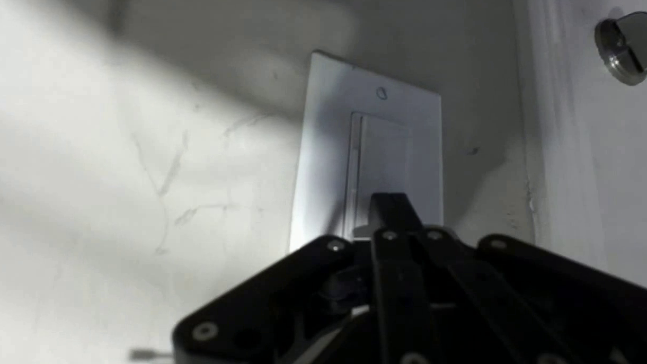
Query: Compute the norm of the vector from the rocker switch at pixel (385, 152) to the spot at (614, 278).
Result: ~11 cm.
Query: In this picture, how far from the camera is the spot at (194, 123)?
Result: ~17 cm.
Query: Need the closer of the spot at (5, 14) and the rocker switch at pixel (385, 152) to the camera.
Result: The spot at (5, 14).
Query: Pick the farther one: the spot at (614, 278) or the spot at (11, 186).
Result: The spot at (11, 186).
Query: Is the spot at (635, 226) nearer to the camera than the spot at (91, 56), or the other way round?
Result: The spot at (91, 56).
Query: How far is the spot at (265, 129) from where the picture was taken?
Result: ~18 cm.
